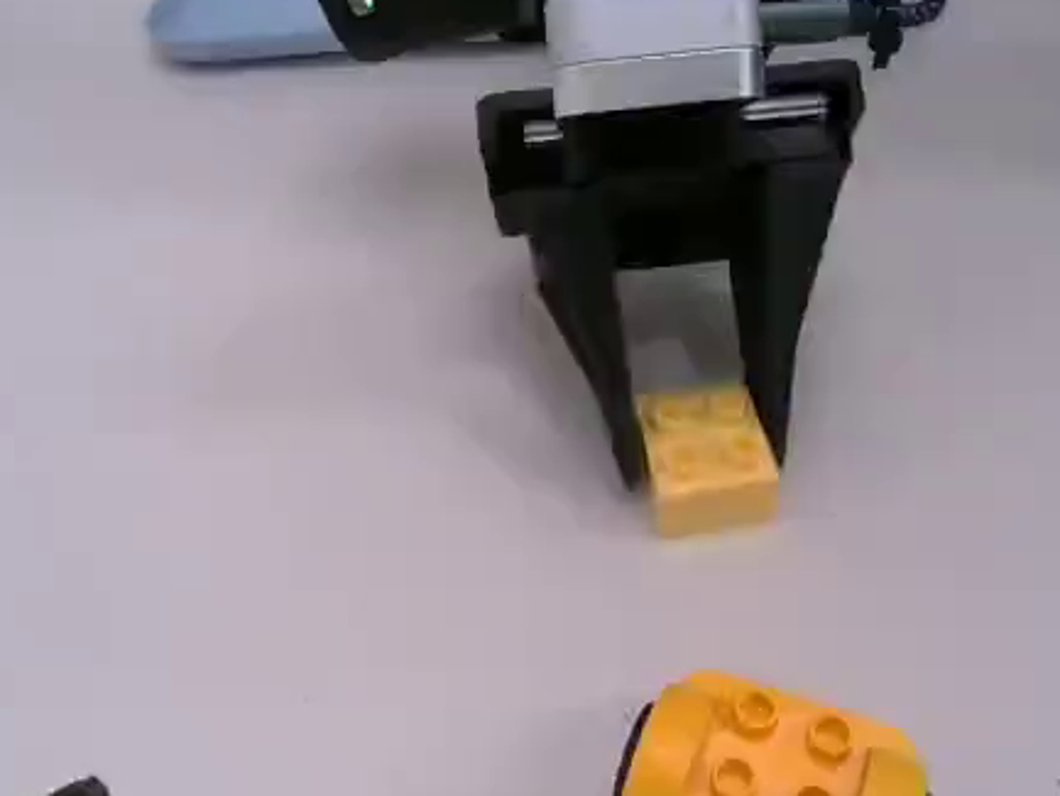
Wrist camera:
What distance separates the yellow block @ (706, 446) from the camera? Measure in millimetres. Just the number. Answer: 257
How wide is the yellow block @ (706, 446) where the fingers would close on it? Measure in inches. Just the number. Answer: 1.3
